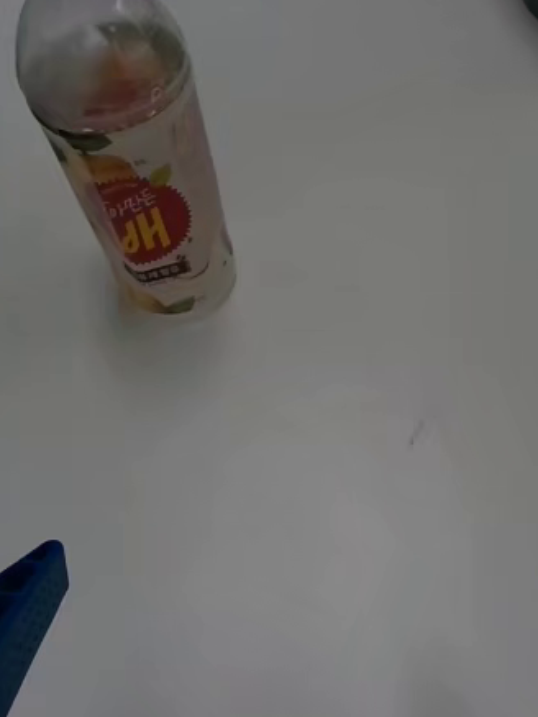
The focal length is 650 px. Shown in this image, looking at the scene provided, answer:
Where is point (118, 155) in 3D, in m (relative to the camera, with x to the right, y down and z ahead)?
(-0.058, -0.080, 0.256)

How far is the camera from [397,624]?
10.93 inches

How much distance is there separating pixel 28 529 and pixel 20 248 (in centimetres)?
17.3

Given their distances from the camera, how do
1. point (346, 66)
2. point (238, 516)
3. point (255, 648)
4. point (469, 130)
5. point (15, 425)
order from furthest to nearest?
1. point (346, 66)
2. point (469, 130)
3. point (15, 425)
4. point (238, 516)
5. point (255, 648)

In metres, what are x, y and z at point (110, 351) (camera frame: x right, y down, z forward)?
(-0.085, -0.003, 0.352)

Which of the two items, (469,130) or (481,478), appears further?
(469,130)

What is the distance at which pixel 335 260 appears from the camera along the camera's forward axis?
374 millimetres

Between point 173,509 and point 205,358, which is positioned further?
point 205,358

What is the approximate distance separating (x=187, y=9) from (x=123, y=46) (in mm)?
305

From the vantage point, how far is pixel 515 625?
0.275m

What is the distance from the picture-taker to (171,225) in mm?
299

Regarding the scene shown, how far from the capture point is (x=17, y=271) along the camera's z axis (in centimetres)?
38.4

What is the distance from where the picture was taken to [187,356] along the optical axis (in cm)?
34.8

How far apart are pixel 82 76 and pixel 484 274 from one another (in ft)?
0.781

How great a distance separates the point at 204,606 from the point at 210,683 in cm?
3.2

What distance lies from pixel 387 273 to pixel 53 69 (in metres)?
0.206

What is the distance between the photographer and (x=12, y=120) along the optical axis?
44.7 centimetres

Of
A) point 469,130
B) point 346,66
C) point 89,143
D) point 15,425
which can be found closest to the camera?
point 89,143

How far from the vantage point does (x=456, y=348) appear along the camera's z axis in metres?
0.343

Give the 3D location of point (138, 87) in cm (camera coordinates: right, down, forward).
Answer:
(-4.7, -9.9, 23.8)

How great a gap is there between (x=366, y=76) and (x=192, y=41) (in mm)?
130

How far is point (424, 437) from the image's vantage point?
319 millimetres

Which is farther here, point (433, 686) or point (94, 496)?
point (94, 496)
